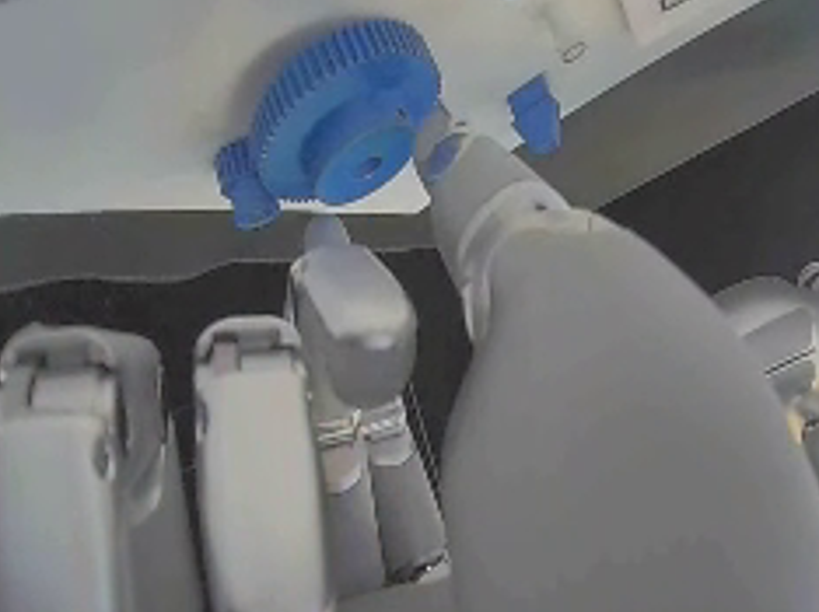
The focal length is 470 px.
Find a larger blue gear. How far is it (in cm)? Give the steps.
Location: (341, 117)
Endpoints: (254, 160), (436, 69)
Apparent size = sqrt((436 - 254)^2 + (160 - 69)^2) = 203 px
True size ≈ 5.9 cm
Depth = focal length * true size / apparent size = 470 * 5.9 / 203 = 13.7 cm
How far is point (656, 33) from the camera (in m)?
0.181
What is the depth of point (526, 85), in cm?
20.4
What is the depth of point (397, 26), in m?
0.130
